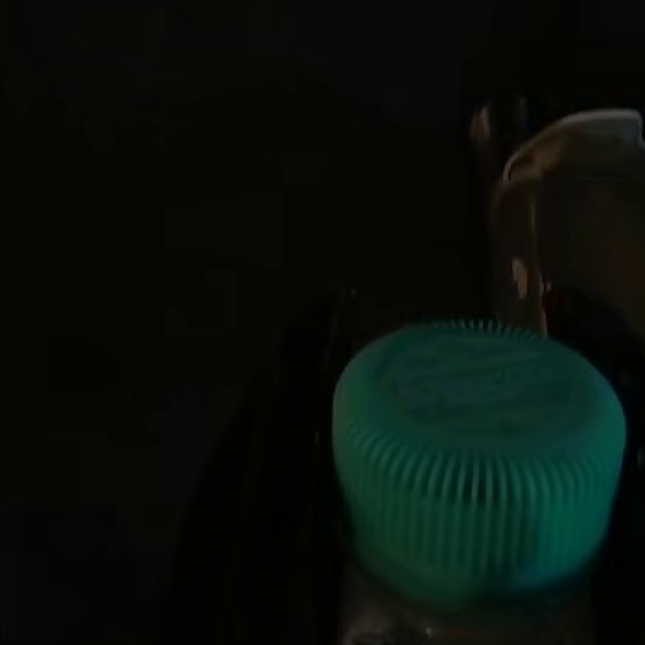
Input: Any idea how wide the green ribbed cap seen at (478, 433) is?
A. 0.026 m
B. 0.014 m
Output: A
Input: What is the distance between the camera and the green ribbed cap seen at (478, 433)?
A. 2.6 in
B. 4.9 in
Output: A
